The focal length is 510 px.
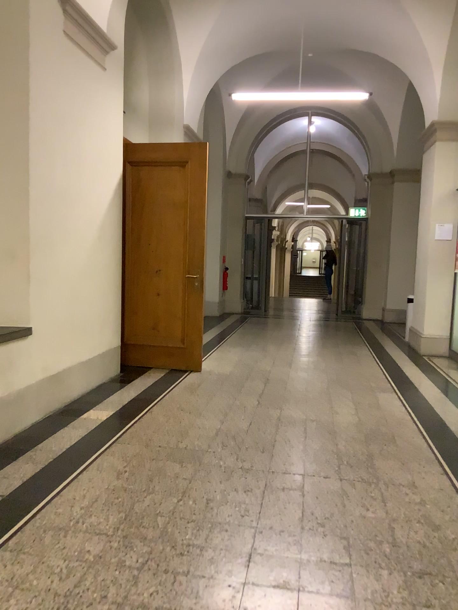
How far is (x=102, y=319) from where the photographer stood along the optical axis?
470 cm

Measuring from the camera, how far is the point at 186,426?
3.54m

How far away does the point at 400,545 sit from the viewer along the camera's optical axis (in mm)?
2158

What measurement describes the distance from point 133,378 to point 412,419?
97.1 inches

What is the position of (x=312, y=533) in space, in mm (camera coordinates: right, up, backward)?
(371, -1036, -2225)

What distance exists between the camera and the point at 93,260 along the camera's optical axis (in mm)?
4426

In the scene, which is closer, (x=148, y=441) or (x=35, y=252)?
(x=148, y=441)

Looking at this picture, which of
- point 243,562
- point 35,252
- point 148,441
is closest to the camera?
point 243,562

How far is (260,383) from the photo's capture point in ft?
15.7

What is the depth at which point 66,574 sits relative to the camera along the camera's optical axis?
74.6 inches

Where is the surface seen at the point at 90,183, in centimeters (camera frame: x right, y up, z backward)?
(-117, 98, -430)

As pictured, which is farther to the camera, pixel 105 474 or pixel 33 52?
pixel 33 52

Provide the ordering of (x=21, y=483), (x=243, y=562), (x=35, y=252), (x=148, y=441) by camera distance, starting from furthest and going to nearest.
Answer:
(x=35, y=252) > (x=148, y=441) > (x=21, y=483) > (x=243, y=562)

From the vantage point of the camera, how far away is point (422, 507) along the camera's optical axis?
2.50 metres

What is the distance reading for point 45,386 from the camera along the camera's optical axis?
3.65 meters

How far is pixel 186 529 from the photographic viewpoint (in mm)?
2223

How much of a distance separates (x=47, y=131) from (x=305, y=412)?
281 cm

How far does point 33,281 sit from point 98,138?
1.61 meters

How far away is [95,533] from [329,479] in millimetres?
1277

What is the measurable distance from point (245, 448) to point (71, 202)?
2289 millimetres

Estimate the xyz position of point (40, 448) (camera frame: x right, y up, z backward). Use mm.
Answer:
(-1137, -908, -3070)

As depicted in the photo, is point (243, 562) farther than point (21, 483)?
No

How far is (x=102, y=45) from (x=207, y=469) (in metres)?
3.62
